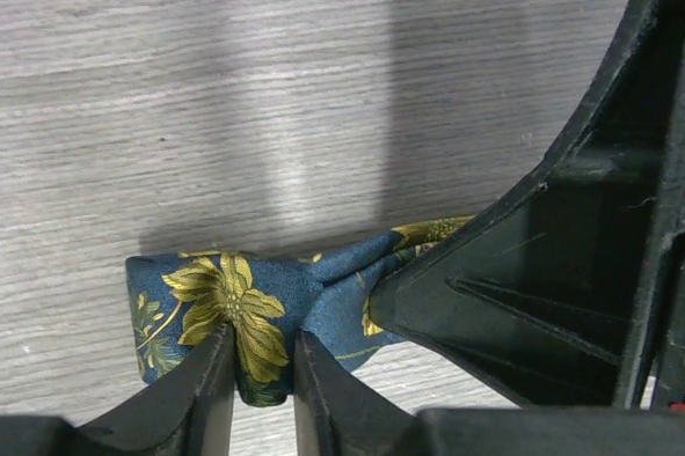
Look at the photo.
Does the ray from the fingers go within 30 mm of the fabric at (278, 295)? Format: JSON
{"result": true}

